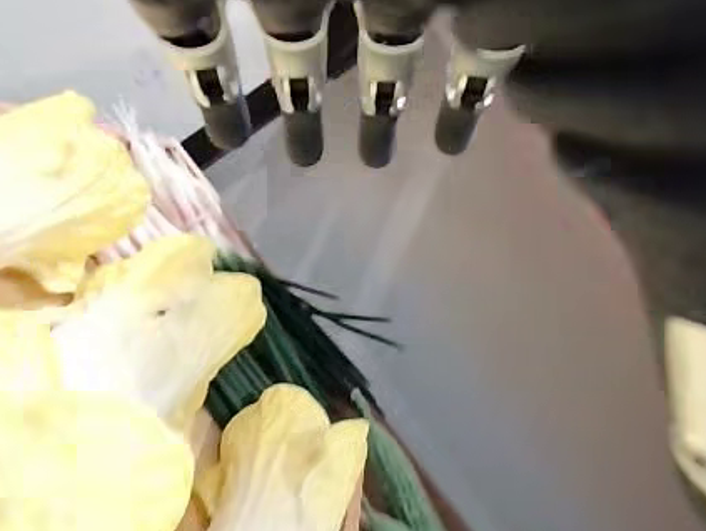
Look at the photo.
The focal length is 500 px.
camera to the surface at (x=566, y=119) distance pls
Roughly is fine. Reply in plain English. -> The surface at (x=566, y=119) lies at roughly 0.07 metres from the camera.
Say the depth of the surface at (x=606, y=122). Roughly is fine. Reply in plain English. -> The depth at the surface at (x=606, y=122) is 0.07 metres.
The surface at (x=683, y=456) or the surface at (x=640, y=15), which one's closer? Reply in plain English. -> In the depth comparison of the surface at (x=640, y=15) and the surface at (x=683, y=456), the closer one is the surface at (x=640, y=15).
